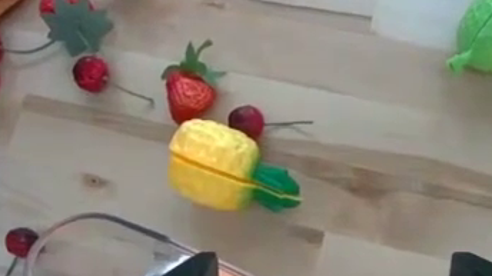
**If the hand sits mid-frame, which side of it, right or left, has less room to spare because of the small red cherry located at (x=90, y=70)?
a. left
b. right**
a.

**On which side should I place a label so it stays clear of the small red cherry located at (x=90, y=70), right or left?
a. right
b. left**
a.

